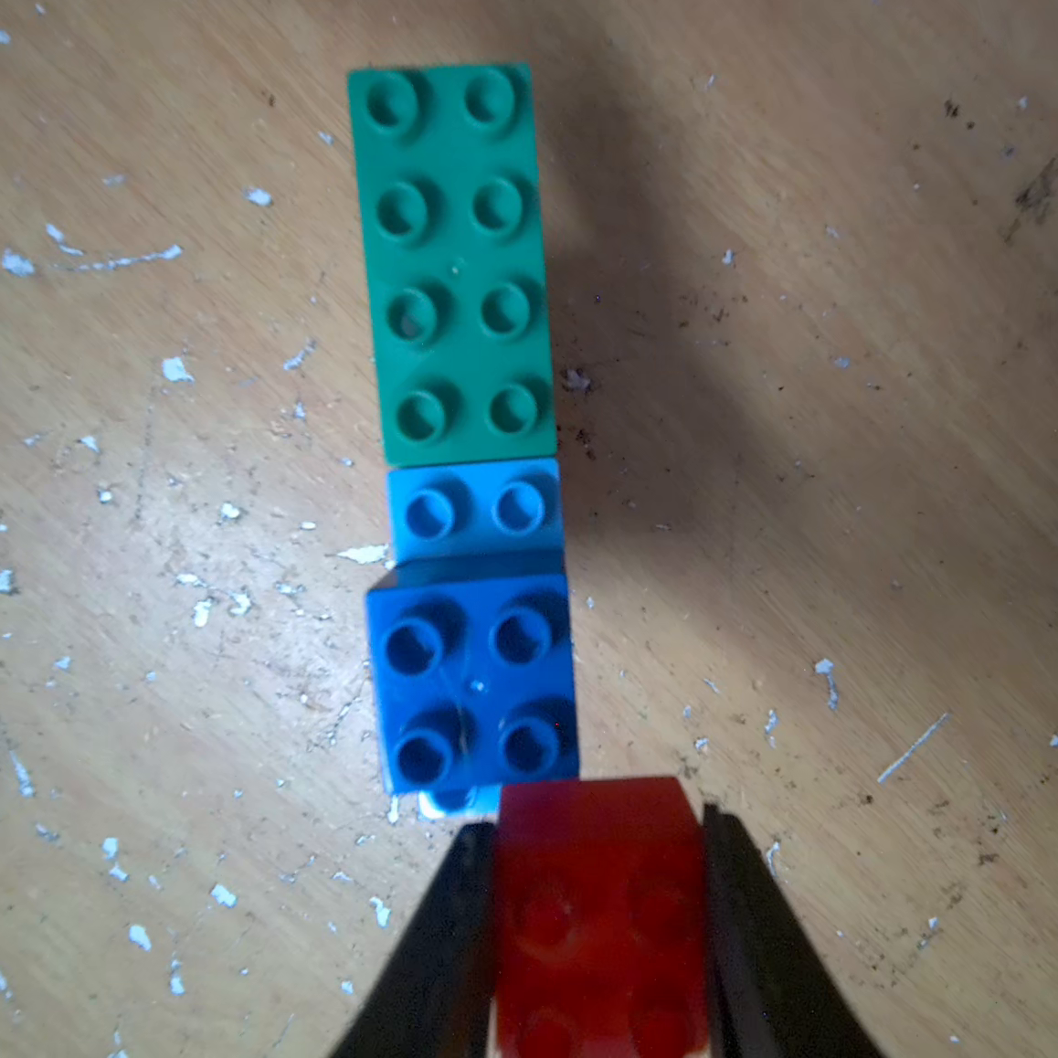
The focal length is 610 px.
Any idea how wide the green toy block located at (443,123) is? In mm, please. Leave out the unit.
31
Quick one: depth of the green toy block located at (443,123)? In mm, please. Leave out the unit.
106
